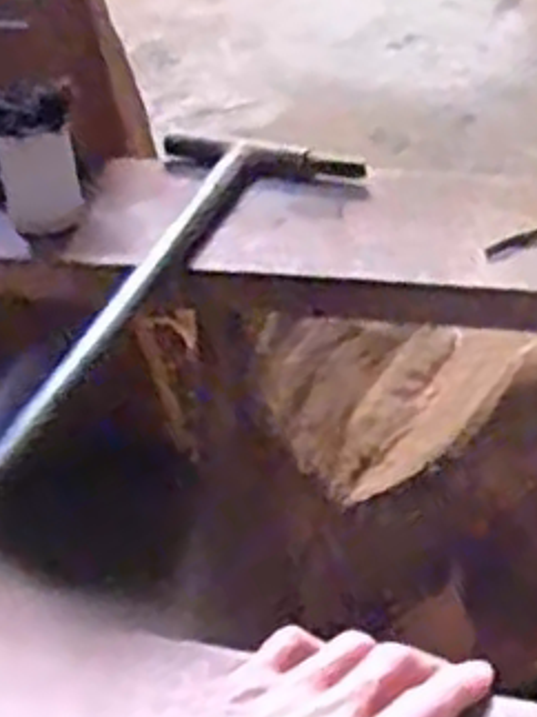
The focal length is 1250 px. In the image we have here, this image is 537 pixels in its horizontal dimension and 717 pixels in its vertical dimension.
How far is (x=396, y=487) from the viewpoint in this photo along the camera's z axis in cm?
96.9

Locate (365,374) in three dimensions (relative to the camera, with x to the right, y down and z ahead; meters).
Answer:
(0.081, 0.013, 1.055)

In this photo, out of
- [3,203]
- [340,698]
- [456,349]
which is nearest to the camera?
[340,698]

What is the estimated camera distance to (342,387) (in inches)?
40.68

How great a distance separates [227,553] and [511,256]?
324 millimetres

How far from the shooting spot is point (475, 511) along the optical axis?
971 mm

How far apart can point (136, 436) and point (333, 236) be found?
229mm

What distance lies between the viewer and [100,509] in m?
0.99

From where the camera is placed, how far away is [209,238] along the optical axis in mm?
905

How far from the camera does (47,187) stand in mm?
929

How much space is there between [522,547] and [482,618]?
71mm

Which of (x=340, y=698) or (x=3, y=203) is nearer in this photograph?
(x=340, y=698)

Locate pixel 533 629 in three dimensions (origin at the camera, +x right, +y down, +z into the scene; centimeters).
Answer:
(22.0, 22.4, 104.7)

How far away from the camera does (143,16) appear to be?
258.1 cm

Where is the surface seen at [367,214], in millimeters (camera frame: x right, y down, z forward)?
(73, -106, 920)

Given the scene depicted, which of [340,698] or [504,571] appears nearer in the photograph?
[340,698]

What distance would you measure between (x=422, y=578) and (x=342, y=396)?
6.23 inches

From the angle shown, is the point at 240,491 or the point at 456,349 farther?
the point at 456,349

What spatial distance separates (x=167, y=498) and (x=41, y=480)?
0.331 ft

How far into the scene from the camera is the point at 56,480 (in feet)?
3.25

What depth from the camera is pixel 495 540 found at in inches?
38.99

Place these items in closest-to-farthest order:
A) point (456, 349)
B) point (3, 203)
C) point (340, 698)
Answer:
1. point (340, 698)
2. point (3, 203)
3. point (456, 349)

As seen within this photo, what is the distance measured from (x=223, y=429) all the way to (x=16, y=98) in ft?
0.97
